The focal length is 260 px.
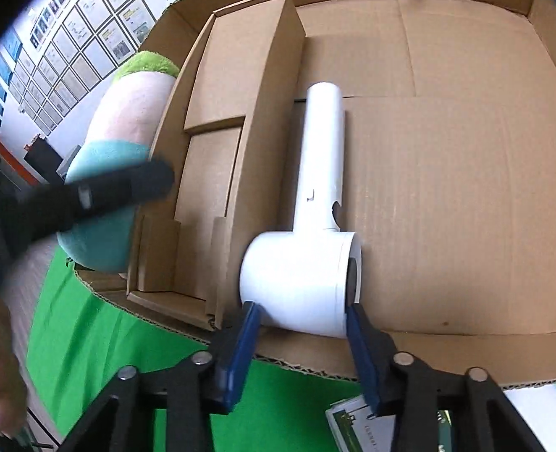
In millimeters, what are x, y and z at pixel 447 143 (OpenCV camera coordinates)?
(108, -56, 135)

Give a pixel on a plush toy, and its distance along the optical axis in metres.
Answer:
(119, 135), 0.158 metres

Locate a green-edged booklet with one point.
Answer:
[359,437]

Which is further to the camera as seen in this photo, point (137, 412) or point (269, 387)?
point (269, 387)

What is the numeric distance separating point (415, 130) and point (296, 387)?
183 millimetres

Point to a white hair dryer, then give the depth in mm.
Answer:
(313, 244), 120 mm

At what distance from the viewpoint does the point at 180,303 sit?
0.143 meters

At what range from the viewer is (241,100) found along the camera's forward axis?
0.157m

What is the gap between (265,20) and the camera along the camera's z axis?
161 mm

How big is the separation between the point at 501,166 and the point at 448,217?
5.7cm

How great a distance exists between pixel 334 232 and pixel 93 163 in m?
0.164

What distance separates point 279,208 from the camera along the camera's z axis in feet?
0.546

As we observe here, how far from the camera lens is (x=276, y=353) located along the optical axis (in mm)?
110

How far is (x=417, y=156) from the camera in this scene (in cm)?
14.2

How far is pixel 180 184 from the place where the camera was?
7.19 inches

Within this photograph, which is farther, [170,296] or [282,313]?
[170,296]

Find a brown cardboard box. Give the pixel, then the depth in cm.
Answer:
[489,202], 11.8 cm

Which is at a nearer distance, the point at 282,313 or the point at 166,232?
the point at 282,313

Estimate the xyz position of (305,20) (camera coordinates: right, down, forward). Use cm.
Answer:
(2.3, -22.2, 21.1)

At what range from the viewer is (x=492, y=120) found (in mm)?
122

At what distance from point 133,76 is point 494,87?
11.38 inches
